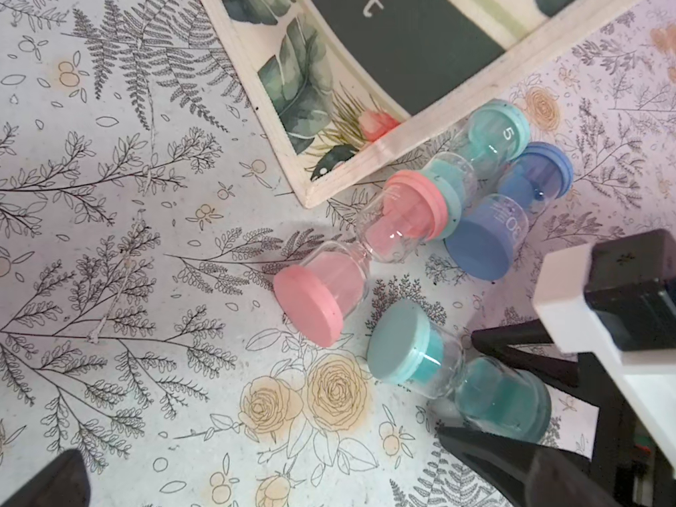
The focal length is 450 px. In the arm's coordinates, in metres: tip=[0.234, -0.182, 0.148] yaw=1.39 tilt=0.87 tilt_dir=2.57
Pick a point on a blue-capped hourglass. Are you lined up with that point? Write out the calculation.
Blue-capped hourglass: at (507, 219)
Spot straight below the gripper: (193, 412)
Offset right in the image ≈ 0.174 m
Offset up in the image ≈ 0.099 m
Image right, in the arm's axes = (cos(yaw), sin(yaw)) = (cos(1.39), sin(1.39)) = (0.180, 0.984)
Image up, in the arm's axes = (-sin(yaw), cos(yaw)) = (-0.984, 0.180)
Move = offset right · image right + offset up · image up = 0.174 · (0.180, 0.984) + 0.099 · (-0.984, 0.180) = (-0.066, 0.189) m
Target = tip + move = (0.234, -0.182) + (-0.066, 0.189) = (0.168, 0.007) m
Length of the move = √((-0.066)² + 0.189²) = 0.200 m
Lined up (within 0.02 m)? 0.200 ≥ 0.02, so no
